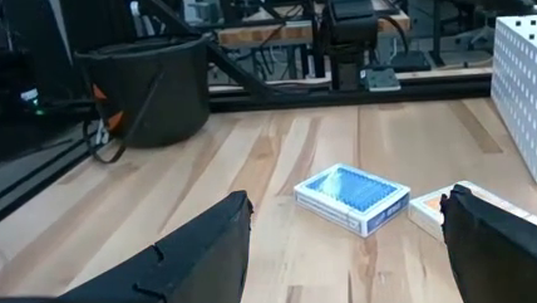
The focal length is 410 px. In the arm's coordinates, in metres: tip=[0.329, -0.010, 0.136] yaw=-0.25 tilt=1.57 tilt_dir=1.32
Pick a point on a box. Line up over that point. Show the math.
Box: pixel (358, 200)
Where the gripper would land: below the picture
Error right in the picture ≈ 0.013 m
Error up in the picture ≈ 0.231 m
Picture right, in the arm's axes = (cos(yaw), sin(yaw)) = (cos(-0.25), sin(-0.25)) = (0.969, -0.247)
Picture up, in the arm's axes = (-sin(yaw), cos(yaw)) = (0.247, 0.969)
Move = error right × picture right + error up × picture up = 0.013 × (0.969, -0.247) + 0.231 × (0.247, 0.969) = (0.070, 0.221) m
Target = tip + move = (0.329, -0.010) + (0.070, 0.221) = (0.399, 0.211) m
Distance to move = √(0.070² + 0.221²) = 0.232 m
Lined up already (within 0.02 m)? 0.232 ≥ 0.02, so no
